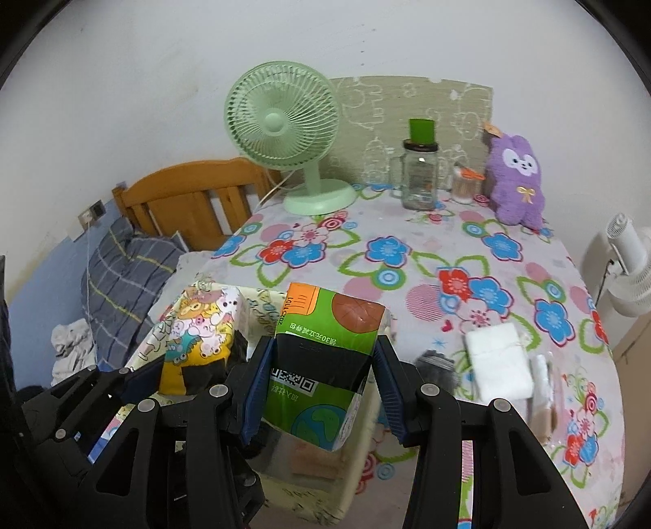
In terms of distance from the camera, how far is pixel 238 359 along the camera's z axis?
0.133 meters

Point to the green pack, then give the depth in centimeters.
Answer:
[322,354], 10.5 centimeters

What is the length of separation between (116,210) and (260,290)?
4.241 ft

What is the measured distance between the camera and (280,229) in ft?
1.598

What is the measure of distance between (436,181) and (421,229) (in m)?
0.111

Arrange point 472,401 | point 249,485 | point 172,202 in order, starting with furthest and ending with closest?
point 172,202
point 472,401
point 249,485

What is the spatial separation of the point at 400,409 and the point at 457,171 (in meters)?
0.542

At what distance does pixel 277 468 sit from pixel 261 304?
15.0 cm

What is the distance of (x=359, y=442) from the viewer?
0.114 metres

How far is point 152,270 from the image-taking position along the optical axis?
29.49 inches

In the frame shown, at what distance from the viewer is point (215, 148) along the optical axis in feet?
2.130

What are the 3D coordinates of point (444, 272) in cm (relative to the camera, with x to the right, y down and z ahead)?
(17.6, -0.9, 33.4)

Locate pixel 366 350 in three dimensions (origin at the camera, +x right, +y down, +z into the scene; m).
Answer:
(0.019, 0.031, 0.105)

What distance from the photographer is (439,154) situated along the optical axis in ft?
1.638

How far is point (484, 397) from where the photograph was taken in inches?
7.05

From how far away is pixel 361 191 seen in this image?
57.8 cm

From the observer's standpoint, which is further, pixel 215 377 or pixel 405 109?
pixel 405 109

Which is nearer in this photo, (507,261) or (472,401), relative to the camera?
(472,401)
